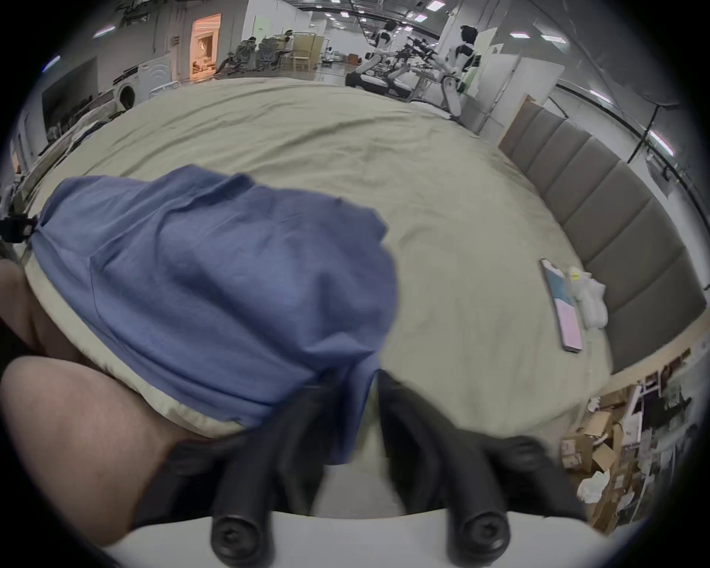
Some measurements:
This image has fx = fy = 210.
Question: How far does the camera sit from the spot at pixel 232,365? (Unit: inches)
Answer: ~3.7 in

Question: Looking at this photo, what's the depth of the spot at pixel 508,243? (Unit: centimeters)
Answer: ~25.0 cm

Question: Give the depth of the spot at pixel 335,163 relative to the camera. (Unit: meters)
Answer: ~0.229 m

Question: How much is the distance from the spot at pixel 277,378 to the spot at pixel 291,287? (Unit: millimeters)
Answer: ~49 mm

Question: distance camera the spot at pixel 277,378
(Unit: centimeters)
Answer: ~9.7 cm

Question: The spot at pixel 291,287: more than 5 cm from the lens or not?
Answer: yes

